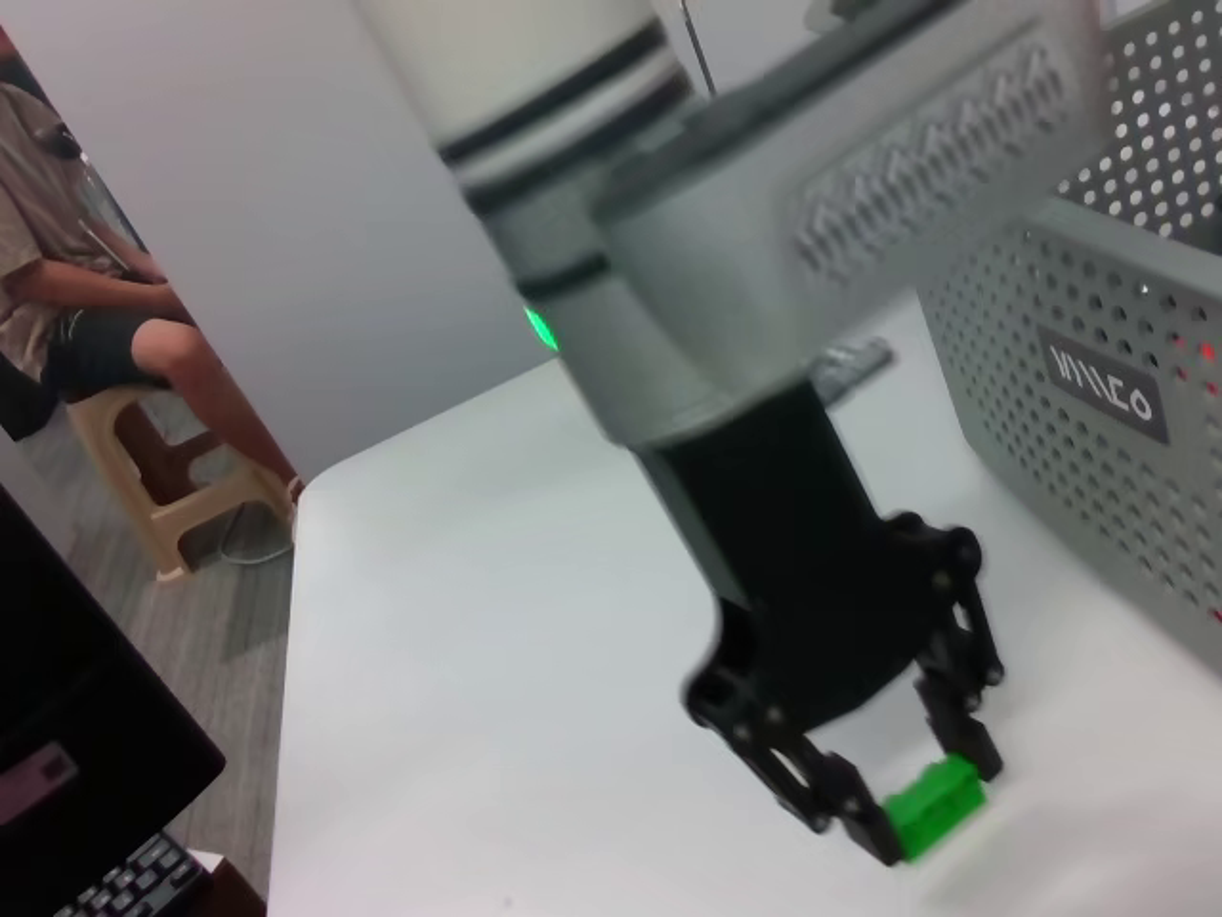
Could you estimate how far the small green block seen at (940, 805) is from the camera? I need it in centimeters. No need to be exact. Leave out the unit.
32
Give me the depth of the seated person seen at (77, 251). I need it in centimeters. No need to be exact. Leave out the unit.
219
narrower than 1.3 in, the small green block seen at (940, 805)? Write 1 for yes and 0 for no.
1
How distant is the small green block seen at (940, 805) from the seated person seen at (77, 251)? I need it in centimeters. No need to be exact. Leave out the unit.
223
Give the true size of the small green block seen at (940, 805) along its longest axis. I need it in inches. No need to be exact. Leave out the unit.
1
